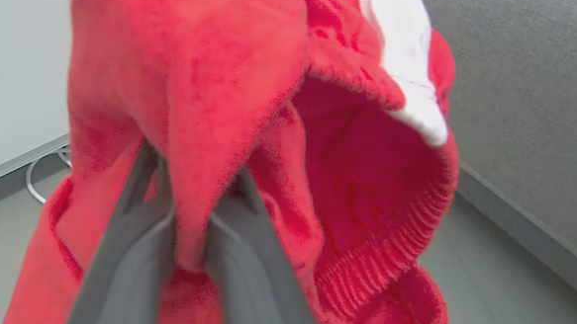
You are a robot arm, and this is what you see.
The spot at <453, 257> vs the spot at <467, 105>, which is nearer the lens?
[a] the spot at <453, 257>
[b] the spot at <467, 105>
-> [b] the spot at <467, 105>
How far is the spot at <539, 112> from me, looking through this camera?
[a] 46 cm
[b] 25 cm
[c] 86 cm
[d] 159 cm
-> [a] 46 cm
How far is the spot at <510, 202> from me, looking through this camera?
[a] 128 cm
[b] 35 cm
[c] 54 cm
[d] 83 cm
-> [c] 54 cm
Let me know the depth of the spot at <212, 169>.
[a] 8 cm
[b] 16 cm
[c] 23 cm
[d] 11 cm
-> [a] 8 cm
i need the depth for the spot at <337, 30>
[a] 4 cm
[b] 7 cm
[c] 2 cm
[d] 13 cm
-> [d] 13 cm
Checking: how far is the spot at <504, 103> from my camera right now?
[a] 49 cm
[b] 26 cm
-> [a] 49 cm
